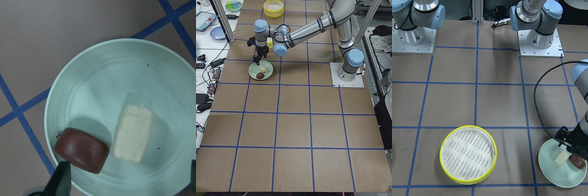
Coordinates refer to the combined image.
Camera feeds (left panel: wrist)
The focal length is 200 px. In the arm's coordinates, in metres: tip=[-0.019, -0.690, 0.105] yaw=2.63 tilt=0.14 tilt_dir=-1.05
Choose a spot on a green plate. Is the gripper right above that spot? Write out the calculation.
Green plate: pixel (180, 85)
Going straight down, the gripper lands at: (131, 146)
Offset right in the picture: about 0.059 m
Offset up in the picture: about 0.065 m
Picture right, in the arm's axes = (cos(yaw), sin(yaw)) = (cos(2.63), sin(2.63)) = (-0.872, 0.490)
Picture up, in the arm's axes = (-sin(yaw), cos(yaw)) = (-0.490, -0.872)
Move = offset right * picture right + offset up * picture up = 0.059 * (-0.872, 0.490) + 0.065 * (-0.490, -0.872) = (-0.083, -0.028) m
Goal = tip + move = (-0.019, -0.690) + (-0.083, -0.028) = (-0.102, -0.718) m
Length of the move = sqrt((-0.083)^2 + (-0.028)^2) = 0.088 m
Lined up (within 0.02 m)? 0.088 >= 0.02, so no
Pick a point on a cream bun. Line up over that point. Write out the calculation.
Cream bun: pixel (132, 134)
Going straight down, the gripper lands at: (131, 146)
Offset right in the picture: about 0.002 m
Offset up in the picture: about 0.014 m
Picture right, in the arm's axes = (cos(yaw), sin(yaw)) = (cos(2.63), sin(2.63)) = (-0.872, 0.490)
Picture up, in the arm's axes = (-sin(yaw), cos(yaw)) = (-0.490, -0.872)
Move = offset right * picture right + offset up * picture up = 0.002 * (-0.872, 0.490) + 0.014 * (-0.490, -0.872) = (-0.009, -0.011) m
Goal = tip + move = (-0.019, -0.690) + (-0.009, -0.011) = (-0.028, -0.701) m
Length of the move = sqrt((-0.009)^2 + (-0.011)^2) = 0.014 m
Already lined up (within 0.02 m)? 0.014 < 0.02, so yes
